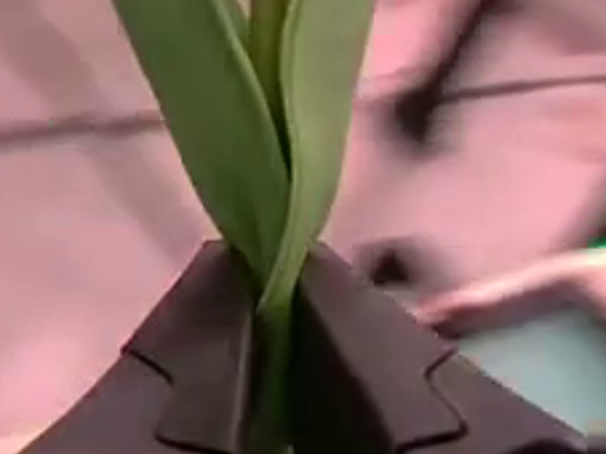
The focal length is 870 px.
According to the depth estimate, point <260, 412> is 0.09 m from the camera.
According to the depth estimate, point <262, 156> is 0.10 m from the camera.
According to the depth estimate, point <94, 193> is 2.07 m from the camera.
